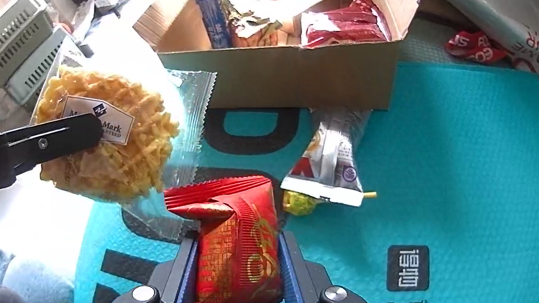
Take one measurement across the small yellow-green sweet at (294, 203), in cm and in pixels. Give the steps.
True size ≈ 2.6 cm
Edge pixels: (282, 200), (313, 210)
Size in the image = sqrt((313 - 282)^2 + (210 - 200)^2) = 33 px
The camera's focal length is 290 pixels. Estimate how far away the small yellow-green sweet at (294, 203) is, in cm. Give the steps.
Distance from the camera = focal length * true size / size in the image = 290 * 2.6 / 33 = 22.8 cm
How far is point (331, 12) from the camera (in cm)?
26.6
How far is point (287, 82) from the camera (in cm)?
25.3
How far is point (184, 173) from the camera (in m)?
0.17
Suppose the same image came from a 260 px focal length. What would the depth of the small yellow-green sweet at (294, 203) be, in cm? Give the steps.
Distance from the camera = focal length * true size / size in the image = 260 * 2.6 / 33 = 20.5 cm
